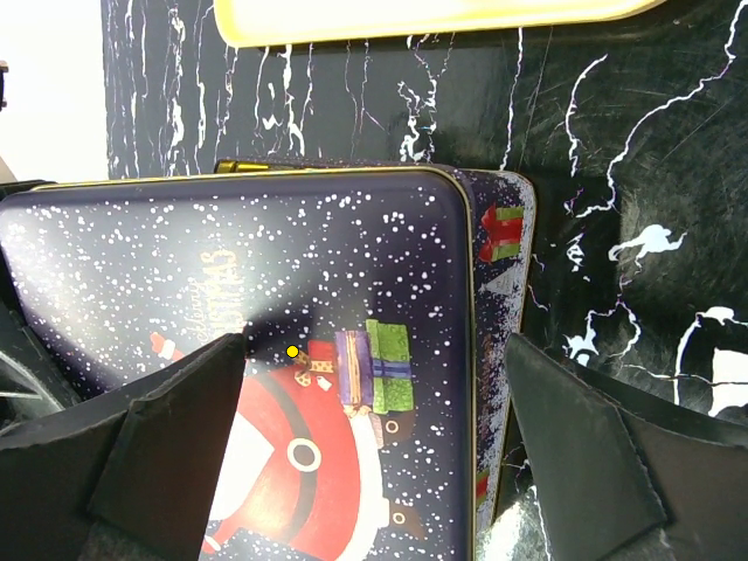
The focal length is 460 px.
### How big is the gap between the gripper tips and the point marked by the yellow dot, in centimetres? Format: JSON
{"value_cm": 2.6}

